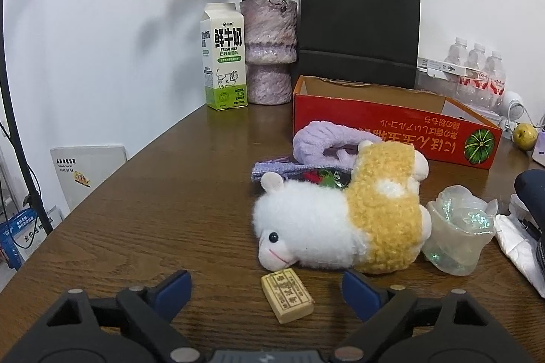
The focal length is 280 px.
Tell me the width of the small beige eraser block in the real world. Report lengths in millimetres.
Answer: 23 mm
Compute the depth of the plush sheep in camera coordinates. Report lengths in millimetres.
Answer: 152 mm
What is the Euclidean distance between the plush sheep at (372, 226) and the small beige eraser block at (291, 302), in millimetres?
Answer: 64 mm
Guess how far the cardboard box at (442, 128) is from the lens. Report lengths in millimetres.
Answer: 324 mm
